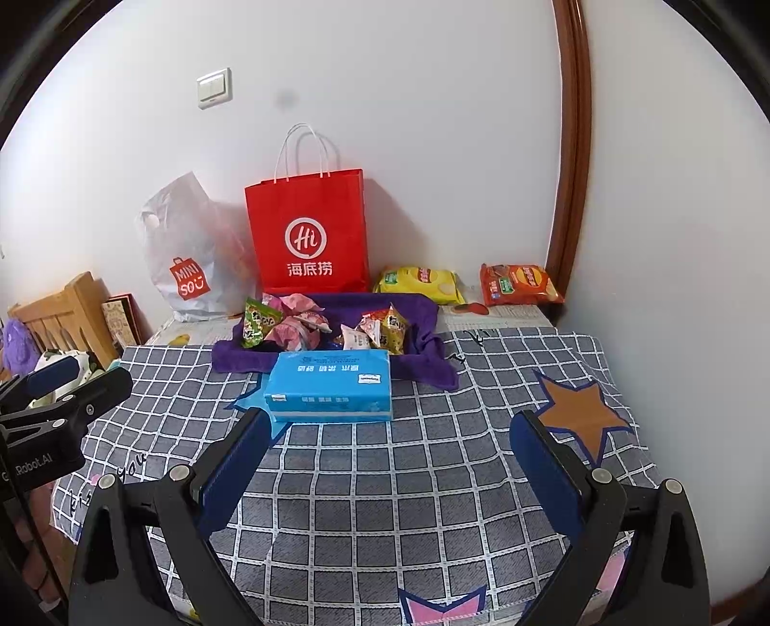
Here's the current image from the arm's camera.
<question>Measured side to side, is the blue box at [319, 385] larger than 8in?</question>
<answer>no</answer>
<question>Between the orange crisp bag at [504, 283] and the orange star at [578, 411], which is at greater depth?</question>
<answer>the orange crisp bag</answer>
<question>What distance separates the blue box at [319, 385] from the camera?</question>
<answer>13.4in</answer>
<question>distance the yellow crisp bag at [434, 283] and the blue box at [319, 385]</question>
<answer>14.6in</answer>
